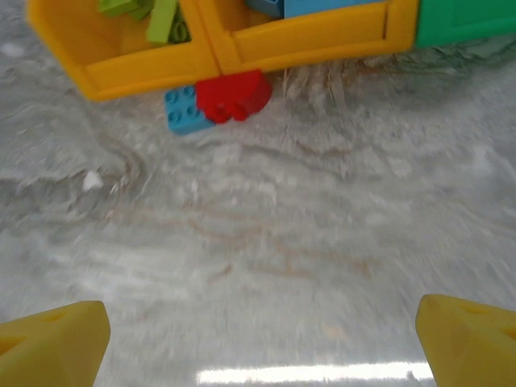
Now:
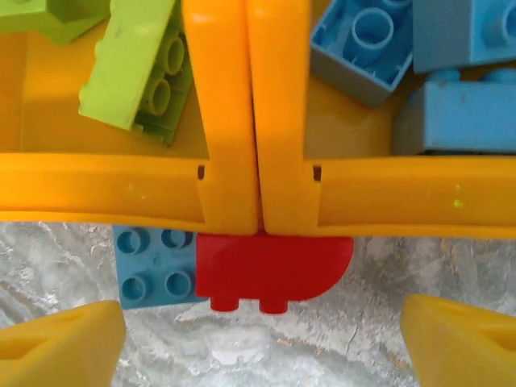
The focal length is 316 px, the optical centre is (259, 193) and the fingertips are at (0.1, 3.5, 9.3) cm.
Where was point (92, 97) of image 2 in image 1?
[150, 32]
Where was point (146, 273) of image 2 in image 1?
[177, 108]
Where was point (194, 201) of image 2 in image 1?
[191, 63]
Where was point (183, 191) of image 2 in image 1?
[186, 59]
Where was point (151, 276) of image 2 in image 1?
[179, 109]
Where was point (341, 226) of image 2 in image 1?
[252, 63]
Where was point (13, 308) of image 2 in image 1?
[122, 153]
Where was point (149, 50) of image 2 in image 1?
[172, 7]
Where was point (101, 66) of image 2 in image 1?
[153, 18]
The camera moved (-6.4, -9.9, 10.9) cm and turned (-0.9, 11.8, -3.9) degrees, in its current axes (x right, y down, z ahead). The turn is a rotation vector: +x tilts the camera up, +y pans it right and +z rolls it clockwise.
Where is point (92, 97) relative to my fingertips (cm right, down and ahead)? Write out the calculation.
Same point in image 1: (150, 32)
Lens distortion: small
Corrected for the turn = (150, 32) rotated by (0.9, -11.8, 3.9) degrees = (82, -1)
Disparity in y = -1 − 97 = -98 px
Pixels from centre = -1 − 193 = -194 px
Depth = (focal length × move down − pixels from centre × move ahead) / disparity = (316 × (-9.9) − (-194) × 10.9) / (-98) = (-3128.4 − (-2114.6)) / (-98) = -1013.8 / (-98) = 10.3 cm
Right of the camera = (x − centre x) × depth / focal length = (92 − 259) × 10.3 / 316 = -5.4 cm
Down from the camera = (y − centre y) × depth / focal length = (97 − 193) × 10.3 / 316 = -3.1 cm
Offset = (right, down, depth) − fingertips = (-5.4, -3.1, 10.3) − (0.1, 3.5, 9.3) = (-5.5, -6.6, 1.0) cm
Between the fingers? no
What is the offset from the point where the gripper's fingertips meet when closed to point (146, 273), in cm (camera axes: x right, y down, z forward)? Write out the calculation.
Same point in image 1: (177, 108)
Lens distortion: small
Corrected for the turn = (177, 108) rotated by (0.9, -11.8, 3.9) degrees = (109, 88)
Disparity in y = 88 − 273 = -185 px
Pixels from centre = 88 − 193 = -105 px
Depth = (focal length × move down − pixels from centre × move ahead) / disparity = (316 × (-9.9) − (-105) × 10.9) / (-185) = (-3128.4 − (-1144.5)) / (-185) = -1983.9 / (-185) = 10.7 cm
Right of the camera = (x − centre x) × depth / focal length = (146 − 259) × 10.7 / 316 = -3.8 cm
Down from the camera = (y − centre y) × depth / focal length = (273 − 193) × 10.7 / 316 = 2.7 cm
Offset = (right, down, depth) − fingertips = (-3.8, 2.7, 10.7) − (0.1, 3.5, 9.3) = (-3.9, -0.8, 1.4) cm
Between the fingers? no
